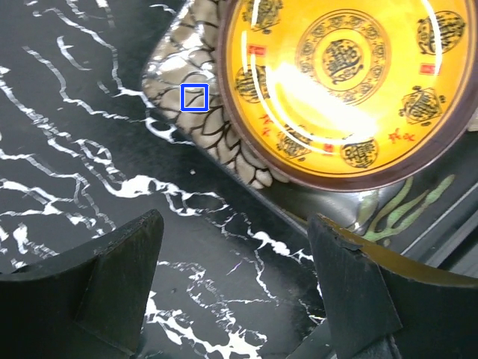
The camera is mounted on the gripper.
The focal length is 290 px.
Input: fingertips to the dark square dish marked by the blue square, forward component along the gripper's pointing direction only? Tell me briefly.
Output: Approximately 6.9 centimeters.
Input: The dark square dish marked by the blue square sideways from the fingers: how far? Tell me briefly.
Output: About 2.6 centimeters to the left, I think.
